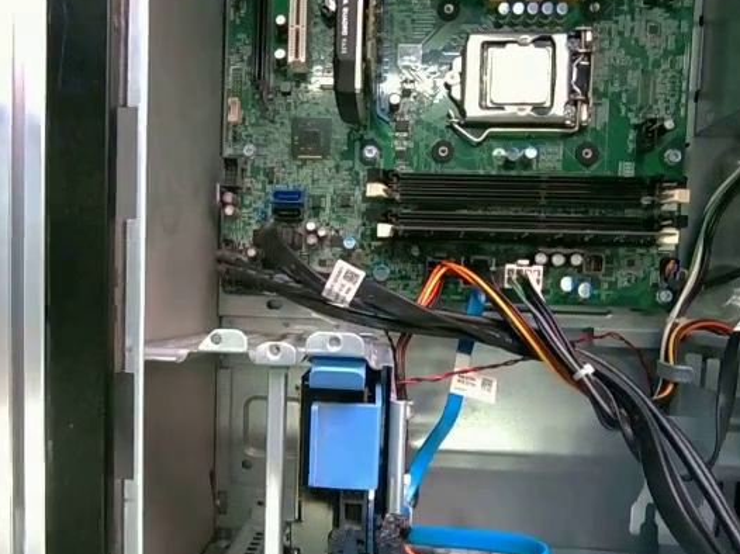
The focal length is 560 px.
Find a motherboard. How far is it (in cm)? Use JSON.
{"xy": [495, 131], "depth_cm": 29.1}
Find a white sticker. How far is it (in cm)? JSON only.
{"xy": [346, 279], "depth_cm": 23.2}
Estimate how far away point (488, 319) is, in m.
0.256
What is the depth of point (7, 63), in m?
0.335
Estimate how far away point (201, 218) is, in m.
0.277
